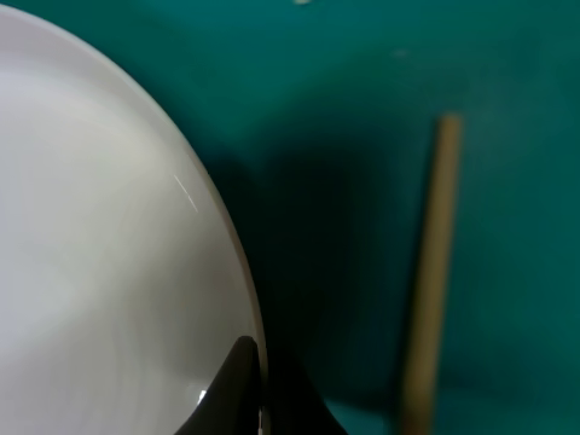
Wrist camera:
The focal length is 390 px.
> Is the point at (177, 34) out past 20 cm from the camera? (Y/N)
N.
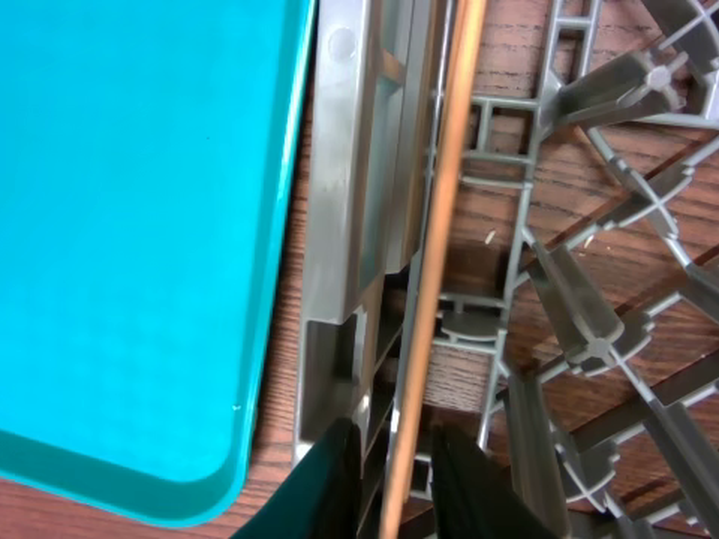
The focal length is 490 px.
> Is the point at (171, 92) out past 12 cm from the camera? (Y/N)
Y.
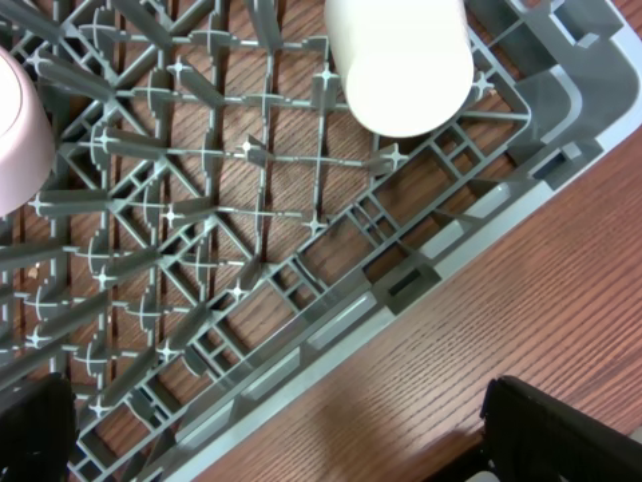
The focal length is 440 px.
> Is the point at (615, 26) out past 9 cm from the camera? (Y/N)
Y.
